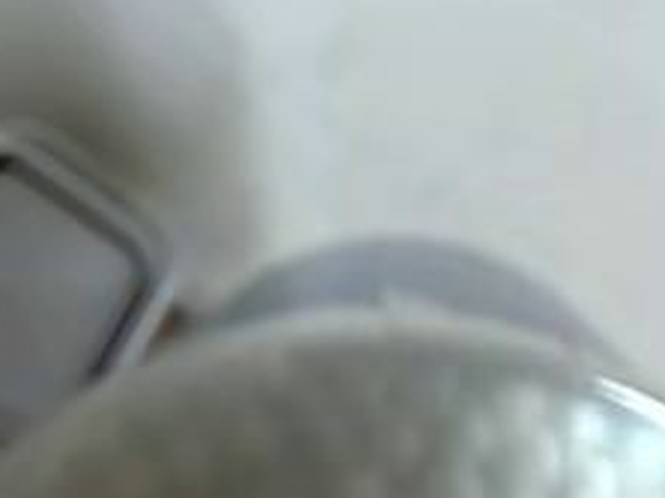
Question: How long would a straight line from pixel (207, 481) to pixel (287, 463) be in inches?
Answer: Straight-line distance, pixel (207, 481) to pixel (287, 463): 0.2 in.

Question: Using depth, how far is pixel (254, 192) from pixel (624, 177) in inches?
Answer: A string stretched from pixel (254, 192) to pixel (624, 177) would measure 5.5 in.

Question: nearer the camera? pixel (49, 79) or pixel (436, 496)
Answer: Between pixel (49, 79) and pixel (436, 496), the one closer to the camera is pixel (436, 496).

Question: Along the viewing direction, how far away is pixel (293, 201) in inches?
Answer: Pixel (293, 201) is at a depth of 15.0 in.

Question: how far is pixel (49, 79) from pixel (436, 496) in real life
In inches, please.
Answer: The real-world distance between pixel (436, 496) and pixel (49, 79) is approximately 13.0 in.

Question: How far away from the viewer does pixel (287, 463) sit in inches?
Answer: The scene depth at pixel (287, 463) is 2.6 in.

